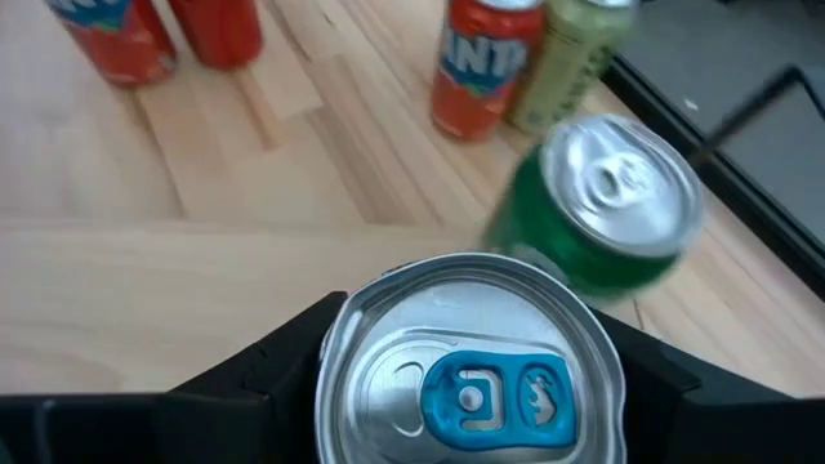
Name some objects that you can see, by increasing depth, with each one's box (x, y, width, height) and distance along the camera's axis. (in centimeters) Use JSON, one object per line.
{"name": "green soda can", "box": [481, 115, 223, 193], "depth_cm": 13.0}
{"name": "red soda can", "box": [432, 0, 112, 140], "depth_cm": 26.6}
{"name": "green soda can", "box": [507, 0, 131, 134], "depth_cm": 27.4}
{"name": "red soda can", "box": [48, 0, 129, 85], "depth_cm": 31.3}
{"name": "red soda can", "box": [169, 0, 94, 70], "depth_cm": 33.6}

